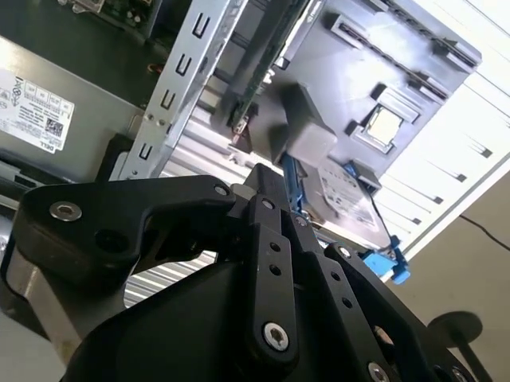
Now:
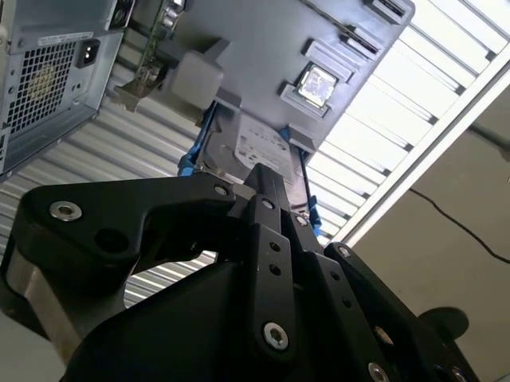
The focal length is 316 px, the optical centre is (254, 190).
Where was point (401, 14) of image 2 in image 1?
[472, 65]
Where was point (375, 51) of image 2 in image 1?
[444, 97]
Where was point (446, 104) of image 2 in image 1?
[501, 139]
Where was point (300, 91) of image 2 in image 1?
[369, 132]
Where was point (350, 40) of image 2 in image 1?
[422, 87]
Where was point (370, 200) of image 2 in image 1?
[421, 226]
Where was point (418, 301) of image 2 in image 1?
[432, 305]
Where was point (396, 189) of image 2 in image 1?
[447, 215]
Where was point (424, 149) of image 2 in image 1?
[476, 180]
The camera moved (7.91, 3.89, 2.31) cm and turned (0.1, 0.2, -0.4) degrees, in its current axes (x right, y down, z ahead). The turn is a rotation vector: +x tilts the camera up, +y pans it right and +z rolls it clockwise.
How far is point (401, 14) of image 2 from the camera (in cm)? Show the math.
In image 1: (472, 65)
Lens distortion: small
With the camera's turn undone = (472, 65) rotated by (-0.1, -0.2, 0.4) degrees = (471, 67)
Disparity in x = 471 - 401 = 70 px
Pixels from centre = 471 - 254 = 217 px
Depth = (focal length × move right - pixels from centre × move ahead) / disparity = (316 × 7.91 - 217 × 2.31) / 70 = (2499.56 - 501.27) / 70 = 1998.29 / 70 = 28.5 cm
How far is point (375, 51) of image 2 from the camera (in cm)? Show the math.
In image 1: (444, 97)
Lens distortion: small
With the camera's turn undone = (444, 97) rotated by (-0.1, -0.2, 0.4) degrees = (443, 99)
Disparity in x = 443 - 375 = 68 px
Pixels from centre = 443 - 254 = 189 px
Depth = (focal length × move right - pixels from centre × move ahead) / disparity = (316 × 7.91 - 189 × 2.31) / 68 = (2499.56 - 436.59) / 68 = 2062.97 / 68 = 30.3 cm
